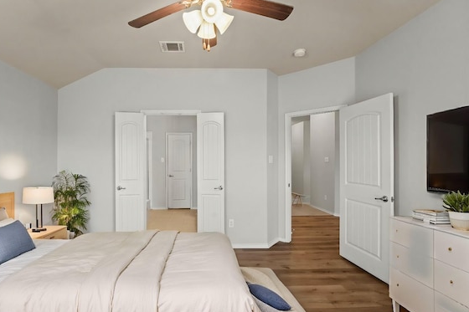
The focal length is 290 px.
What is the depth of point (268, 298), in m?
2.079
